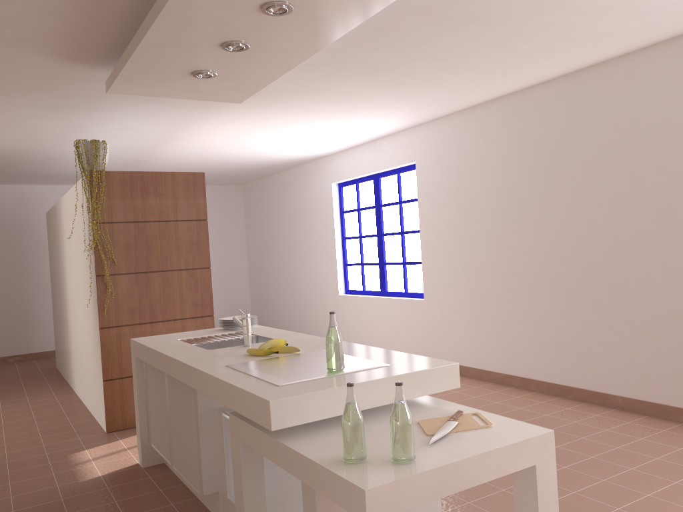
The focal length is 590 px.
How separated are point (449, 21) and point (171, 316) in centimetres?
305

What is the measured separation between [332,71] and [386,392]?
8.44 feet

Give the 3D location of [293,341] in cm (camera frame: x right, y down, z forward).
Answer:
(-26, 46, 319)

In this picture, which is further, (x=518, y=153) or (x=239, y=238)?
(x=239, y=238)

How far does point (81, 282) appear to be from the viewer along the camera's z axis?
5208 millimetres

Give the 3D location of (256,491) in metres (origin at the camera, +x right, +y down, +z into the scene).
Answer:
(-0.34, 0.93, 2.35)

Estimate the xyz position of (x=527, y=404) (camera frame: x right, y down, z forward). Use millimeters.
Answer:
(1431, 1143, 4556)

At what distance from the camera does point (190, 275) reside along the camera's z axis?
485 cm

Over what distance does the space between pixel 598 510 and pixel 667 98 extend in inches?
104

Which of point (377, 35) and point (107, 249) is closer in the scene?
point (377, 35)

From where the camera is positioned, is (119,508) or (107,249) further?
(107,249)

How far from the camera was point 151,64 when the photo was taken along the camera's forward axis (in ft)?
10.6

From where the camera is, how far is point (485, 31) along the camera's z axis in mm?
3448

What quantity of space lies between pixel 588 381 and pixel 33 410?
15.7 feet

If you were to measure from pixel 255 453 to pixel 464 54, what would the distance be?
2823 millimetres

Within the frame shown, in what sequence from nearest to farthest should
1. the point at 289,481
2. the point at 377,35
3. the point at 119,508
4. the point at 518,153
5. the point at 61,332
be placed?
1. the point at 289,481
2. the point at 119,508
3. the point at 377,35
4. the point at 518,153
5. the point at 61,332

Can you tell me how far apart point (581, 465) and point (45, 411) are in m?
4.48

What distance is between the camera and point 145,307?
466cm

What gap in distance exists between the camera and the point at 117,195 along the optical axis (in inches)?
180

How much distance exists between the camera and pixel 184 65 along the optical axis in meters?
3.29

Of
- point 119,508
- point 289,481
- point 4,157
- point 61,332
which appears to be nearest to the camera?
point 289,481

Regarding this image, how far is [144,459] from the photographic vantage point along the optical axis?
3.69 metres

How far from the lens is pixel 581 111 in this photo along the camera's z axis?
4.40 metres
